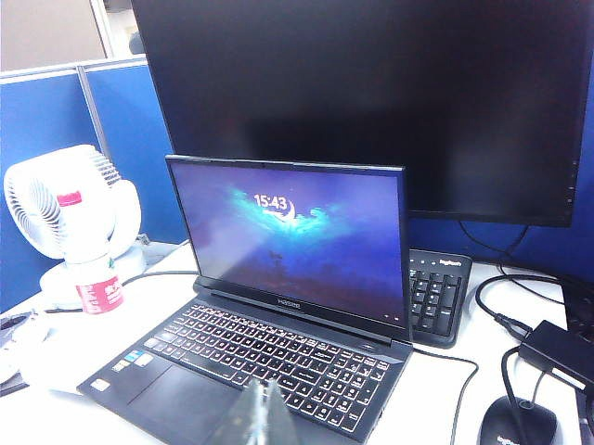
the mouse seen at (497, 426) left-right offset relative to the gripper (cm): 18.8 to the right
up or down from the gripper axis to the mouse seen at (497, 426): down
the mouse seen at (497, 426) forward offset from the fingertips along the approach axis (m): 0.179
